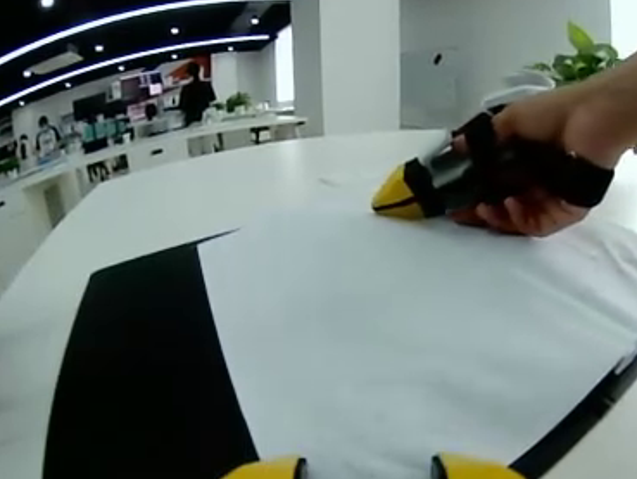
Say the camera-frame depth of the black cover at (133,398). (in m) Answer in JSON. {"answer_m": 0.154}
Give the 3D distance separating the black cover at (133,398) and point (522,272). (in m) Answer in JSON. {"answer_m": 0.245}
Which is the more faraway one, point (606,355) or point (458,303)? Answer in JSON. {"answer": "point (458,303)"}
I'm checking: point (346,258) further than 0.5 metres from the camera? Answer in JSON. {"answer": false}
